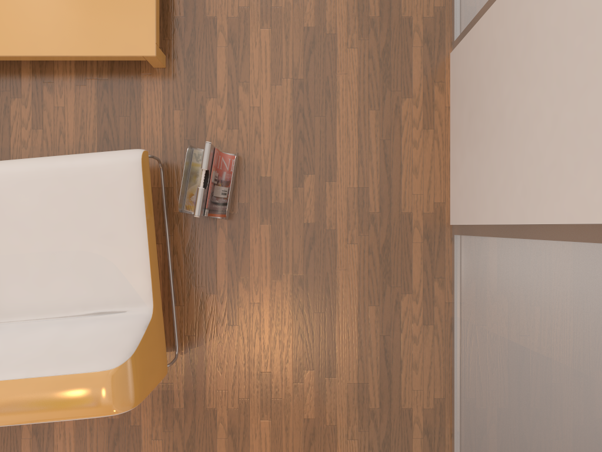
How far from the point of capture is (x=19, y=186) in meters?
1.78

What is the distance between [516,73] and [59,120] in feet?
5.67

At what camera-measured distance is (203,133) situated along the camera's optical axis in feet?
6.99

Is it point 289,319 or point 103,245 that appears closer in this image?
point 103,245

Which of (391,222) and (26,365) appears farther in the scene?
(391,222)

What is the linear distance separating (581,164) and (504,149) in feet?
1.43

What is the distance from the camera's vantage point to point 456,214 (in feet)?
6.71

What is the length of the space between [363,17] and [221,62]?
0.61 m

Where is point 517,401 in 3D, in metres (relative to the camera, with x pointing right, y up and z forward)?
(0.63, -0.51, 1.52)

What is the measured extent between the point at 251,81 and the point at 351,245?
31.0 inches

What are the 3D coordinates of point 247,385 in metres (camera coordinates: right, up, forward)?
(-0.22, -0.65, 2.13)

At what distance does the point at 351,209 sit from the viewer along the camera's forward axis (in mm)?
2132

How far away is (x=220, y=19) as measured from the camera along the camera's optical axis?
2131 mm

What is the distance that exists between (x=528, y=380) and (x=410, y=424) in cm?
81

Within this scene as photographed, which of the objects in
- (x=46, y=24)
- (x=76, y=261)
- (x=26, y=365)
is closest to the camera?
(x=26, y=365)

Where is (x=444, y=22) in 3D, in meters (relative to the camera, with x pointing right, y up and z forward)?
(0.59, 0.83, 2.13)

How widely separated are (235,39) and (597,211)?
1558 millimetres

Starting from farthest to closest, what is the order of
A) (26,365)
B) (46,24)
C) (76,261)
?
(46,24), (76,261), (26,365)

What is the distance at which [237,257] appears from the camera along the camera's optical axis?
213 centimetres

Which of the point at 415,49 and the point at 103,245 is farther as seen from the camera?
the point at 415,49

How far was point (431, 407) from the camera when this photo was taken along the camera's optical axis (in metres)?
2.13

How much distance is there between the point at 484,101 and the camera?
1.73 metres

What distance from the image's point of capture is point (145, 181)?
1814 millimetres
